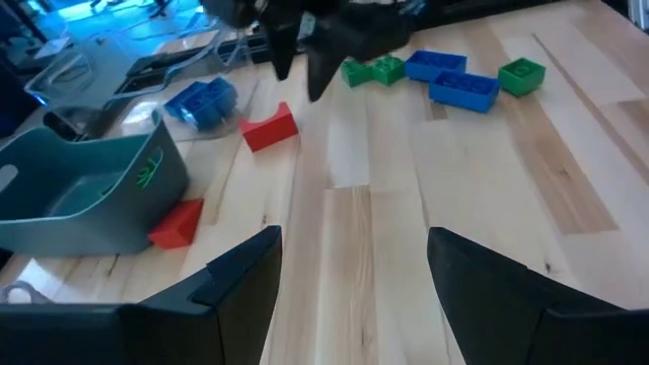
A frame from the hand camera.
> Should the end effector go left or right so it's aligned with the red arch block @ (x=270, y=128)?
Left
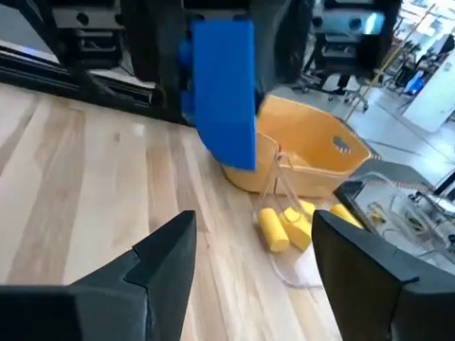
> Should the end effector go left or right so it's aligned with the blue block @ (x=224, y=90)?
Left
